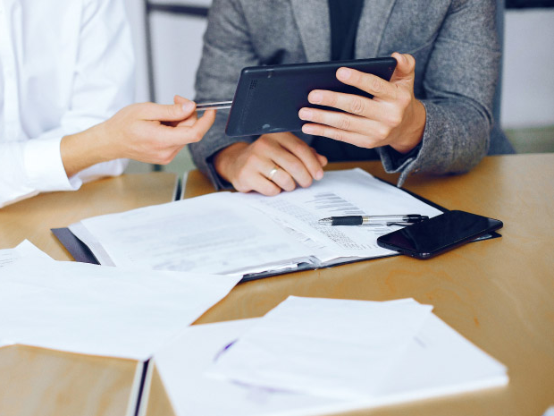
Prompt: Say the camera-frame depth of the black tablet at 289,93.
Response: 98.1 centimetres

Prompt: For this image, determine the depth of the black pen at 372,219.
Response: 97.0 centimetres

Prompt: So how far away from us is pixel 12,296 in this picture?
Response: 82.1 centimetres

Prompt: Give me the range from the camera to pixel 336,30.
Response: 137.7 centimetres

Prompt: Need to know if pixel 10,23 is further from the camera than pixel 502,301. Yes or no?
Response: yes

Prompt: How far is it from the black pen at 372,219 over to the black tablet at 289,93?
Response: 18.6 centimetres

